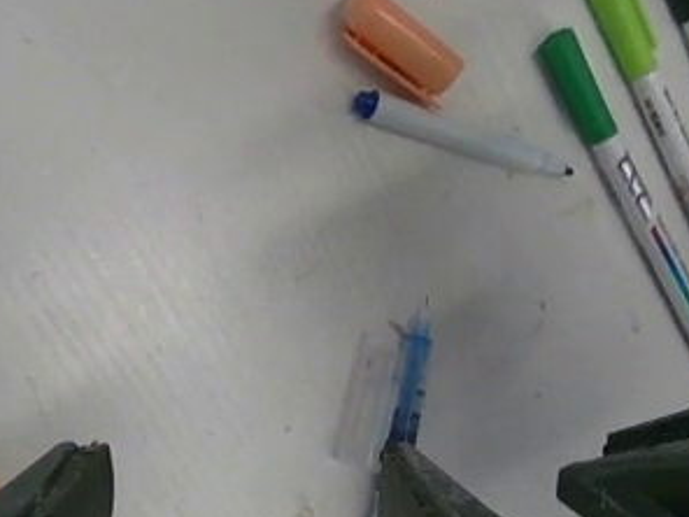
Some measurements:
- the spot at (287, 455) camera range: 290 mm
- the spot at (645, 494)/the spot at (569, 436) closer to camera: the spot at (645, 494)
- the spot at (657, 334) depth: 358 mm
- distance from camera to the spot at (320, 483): 294 mm
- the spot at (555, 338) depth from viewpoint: 338 mm
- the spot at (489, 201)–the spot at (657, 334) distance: 88 mm
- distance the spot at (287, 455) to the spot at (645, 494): 107 mm
